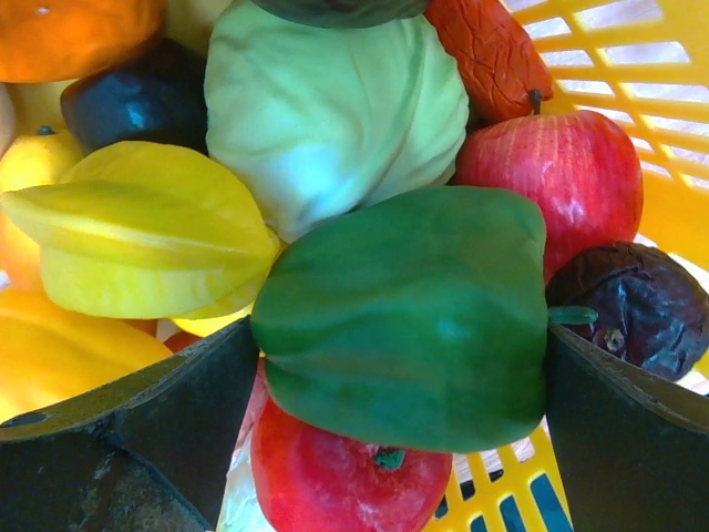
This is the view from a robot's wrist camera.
Query: Distance of the green pepper near <399, 278> from the lens? I need it in mm.
Result: ~118 millimetres
Query: Distance of the pale cabbage near <334, 111> from the lens? I need it in mm.
Result: ~143 millimetres
Query: Distance of the dark wrinkled fruit near <632, 311> from the lens? I need it in mm.
Result: ~134 millimetres
Query: Distance of the spot at <386, 147> from the lens? I need it in mm.
Result: ~150 millimetres
Query: Distance of the yellow starfruit near <134, 245> from the lens? I need it in mm.
Result: ~134 millimetres
